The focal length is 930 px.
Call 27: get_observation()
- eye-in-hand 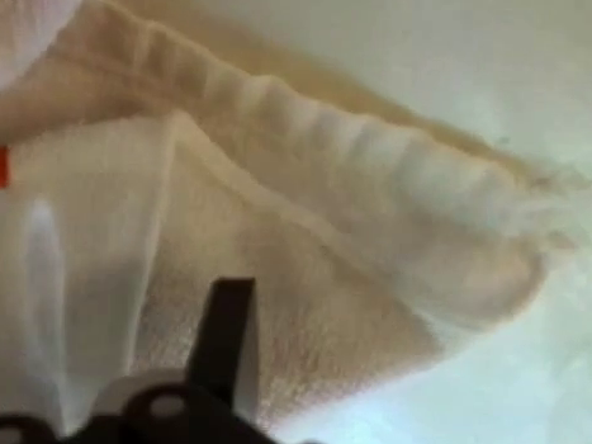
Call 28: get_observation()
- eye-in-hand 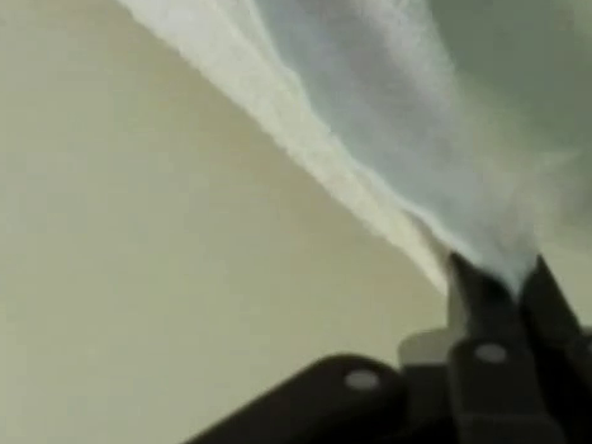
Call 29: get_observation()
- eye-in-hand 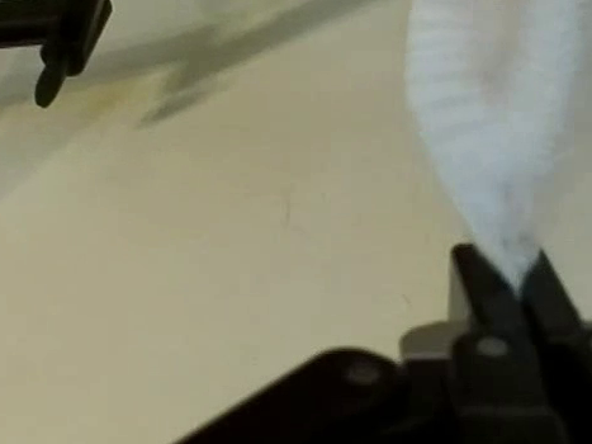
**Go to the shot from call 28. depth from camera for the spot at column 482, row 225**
0.16 metres

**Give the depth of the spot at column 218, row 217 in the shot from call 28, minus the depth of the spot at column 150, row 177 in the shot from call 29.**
-0.25 metres

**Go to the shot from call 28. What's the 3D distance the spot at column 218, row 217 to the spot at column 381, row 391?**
0.14 metres

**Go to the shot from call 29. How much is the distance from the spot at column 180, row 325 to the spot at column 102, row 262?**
0.08 metres

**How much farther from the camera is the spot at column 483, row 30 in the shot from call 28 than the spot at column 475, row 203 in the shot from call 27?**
0.04 metres

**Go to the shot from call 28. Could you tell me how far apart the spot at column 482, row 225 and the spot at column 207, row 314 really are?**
0.12 metres

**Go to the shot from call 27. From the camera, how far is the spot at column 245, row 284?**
0.15 metres

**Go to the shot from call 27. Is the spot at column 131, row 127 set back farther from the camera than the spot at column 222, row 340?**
yes

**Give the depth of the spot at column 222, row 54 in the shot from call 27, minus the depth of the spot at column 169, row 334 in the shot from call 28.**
-0.09 metres

